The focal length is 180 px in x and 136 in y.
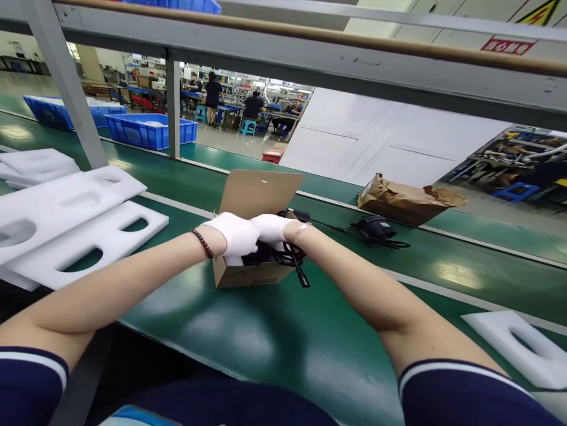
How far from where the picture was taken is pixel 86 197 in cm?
35.8

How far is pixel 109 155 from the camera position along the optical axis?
0.896 meters

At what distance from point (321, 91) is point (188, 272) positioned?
1945 millimetres

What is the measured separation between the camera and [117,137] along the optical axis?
87.0cm

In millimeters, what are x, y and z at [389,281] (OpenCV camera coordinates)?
(126, 114, 277)

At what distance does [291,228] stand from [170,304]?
1.420 ft

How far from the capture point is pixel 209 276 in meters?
0.490

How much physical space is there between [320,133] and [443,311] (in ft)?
5.569

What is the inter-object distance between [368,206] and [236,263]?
2.716 ft

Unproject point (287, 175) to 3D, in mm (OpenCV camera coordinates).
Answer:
(4, -98, 376)

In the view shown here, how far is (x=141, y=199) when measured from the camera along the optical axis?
1.800 feet

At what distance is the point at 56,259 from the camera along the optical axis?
10.68 inches

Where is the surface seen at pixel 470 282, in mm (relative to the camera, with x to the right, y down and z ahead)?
(601, 309, 815)

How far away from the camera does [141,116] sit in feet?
3.355

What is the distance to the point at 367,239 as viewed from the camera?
794 mm

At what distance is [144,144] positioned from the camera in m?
0.898
